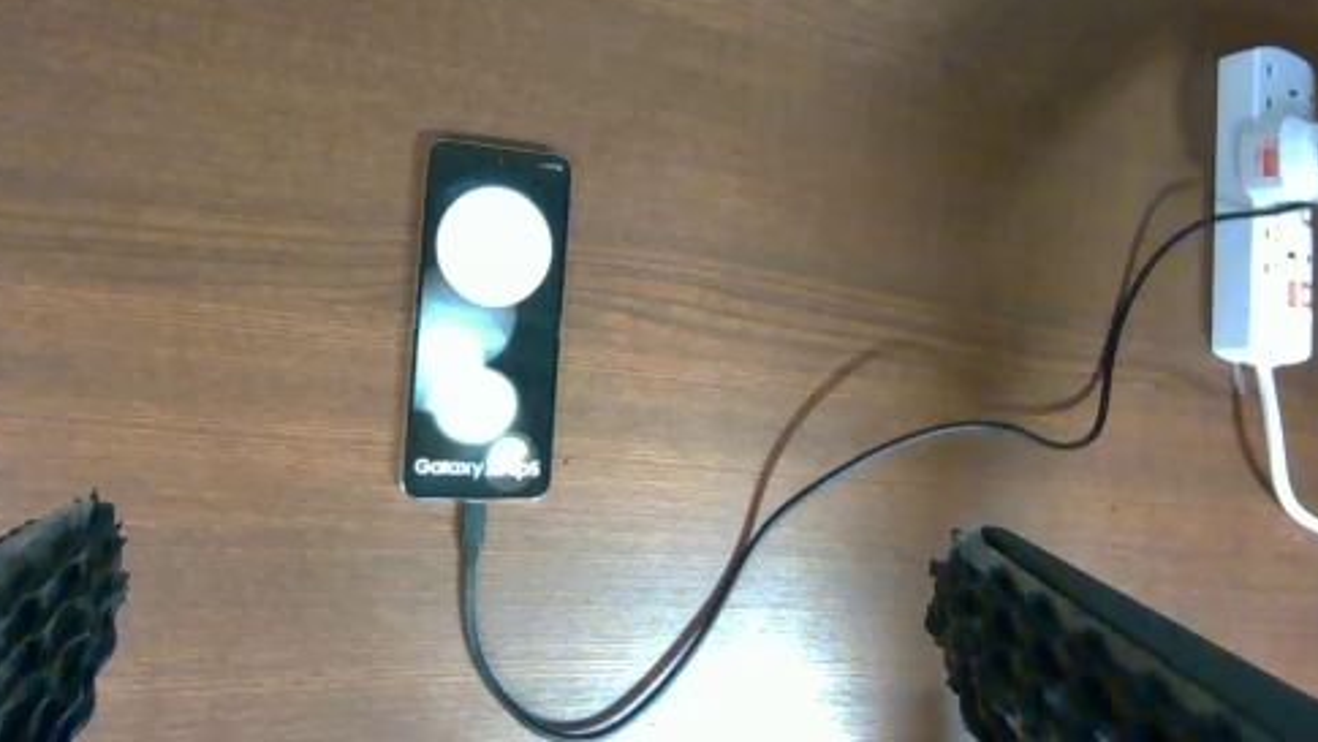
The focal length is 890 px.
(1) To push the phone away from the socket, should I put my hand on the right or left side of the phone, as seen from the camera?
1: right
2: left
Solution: 1
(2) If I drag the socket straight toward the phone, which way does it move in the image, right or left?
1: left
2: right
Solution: 1
